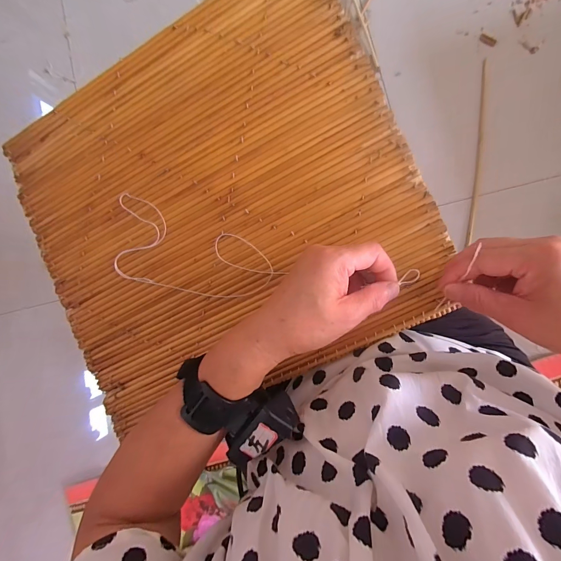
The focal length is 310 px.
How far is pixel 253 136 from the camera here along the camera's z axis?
314 mm

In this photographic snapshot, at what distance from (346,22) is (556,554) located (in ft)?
1.34

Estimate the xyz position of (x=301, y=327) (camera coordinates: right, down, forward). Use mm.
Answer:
(16, 33, 225)

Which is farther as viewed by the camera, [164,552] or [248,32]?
[248,32]

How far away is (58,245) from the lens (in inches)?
14.77

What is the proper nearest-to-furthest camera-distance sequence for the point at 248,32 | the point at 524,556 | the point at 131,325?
the point at 524,556, the point at 248,32, the point at 131,325

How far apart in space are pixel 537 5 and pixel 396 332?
0.86m

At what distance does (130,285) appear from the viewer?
1.175ft

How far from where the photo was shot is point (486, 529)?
0.15 meters

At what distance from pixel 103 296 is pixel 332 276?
28.5cm

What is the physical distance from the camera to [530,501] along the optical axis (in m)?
0.16

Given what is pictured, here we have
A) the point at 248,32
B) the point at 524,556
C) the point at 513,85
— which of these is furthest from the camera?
the point at 513,85

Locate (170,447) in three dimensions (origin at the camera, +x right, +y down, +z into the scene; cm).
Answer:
(-8.8, 13.2, 25.9)

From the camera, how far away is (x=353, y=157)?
29.8 cm

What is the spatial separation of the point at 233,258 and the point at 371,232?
0.15m

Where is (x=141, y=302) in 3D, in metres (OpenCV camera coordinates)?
(-0.159, 0.023, 0.358)

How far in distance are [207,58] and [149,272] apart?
0.24 meters

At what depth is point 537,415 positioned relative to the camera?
247mm

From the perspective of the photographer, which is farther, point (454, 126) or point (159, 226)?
point (454, 126)

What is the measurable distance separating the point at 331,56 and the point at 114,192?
280 millimetres

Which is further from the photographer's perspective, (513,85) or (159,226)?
(513,85)

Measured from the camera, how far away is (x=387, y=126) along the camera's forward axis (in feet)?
0.95

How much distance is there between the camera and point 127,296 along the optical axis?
36.1cm
